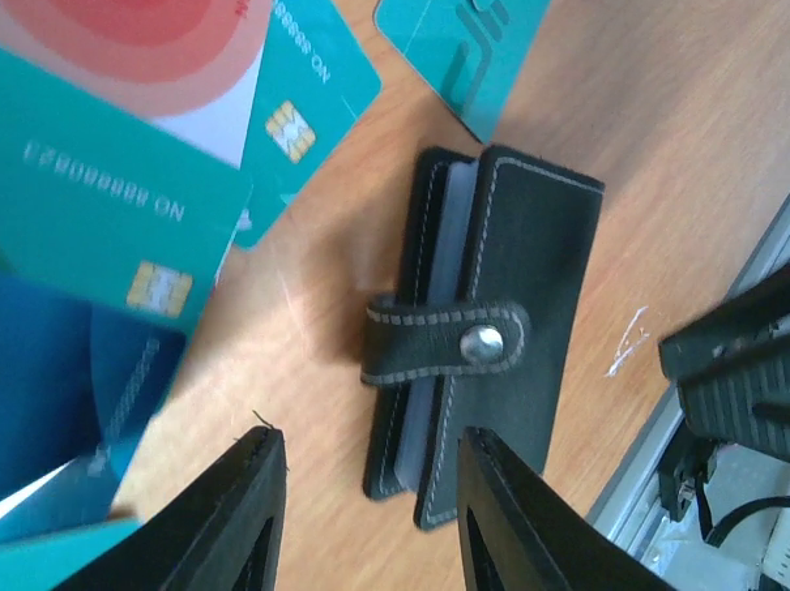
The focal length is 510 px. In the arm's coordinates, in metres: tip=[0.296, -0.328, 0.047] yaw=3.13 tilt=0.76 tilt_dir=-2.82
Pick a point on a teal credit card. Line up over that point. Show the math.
Teal credit card: pixel (466, 46)
Spot straight below the gripper: (271, 389)
Offset right in the picture ~ 0.062 m
Offset up in the picture ~ 0.084 m
Picture right, in the arm's axes = (cos(yaw), sin(yaw)) = (cos(3.13), sin(3.13)) = (-1.000, 0.012)
Picture up, in the arm's axes = (-sin(yaw), cos(yaw)) = (-0.012, -1.000)
Move = offset right * picture right + offset up * picture up = 0.062 * (-1.000, 0.012) + 0.084 * (-0.012, -1.000) = (-0.063, -0.083) m
Goal = tip + move = (0.296, -0.328) + (-0.063, -0.083) = (0.233, -0.411) m
Length of the move = sqrt((-0.063)**2 + (-0.083)**2) = 0.104 m
Lined up before the move (within 0.02 m)? 0.104 >= 0.02, so no
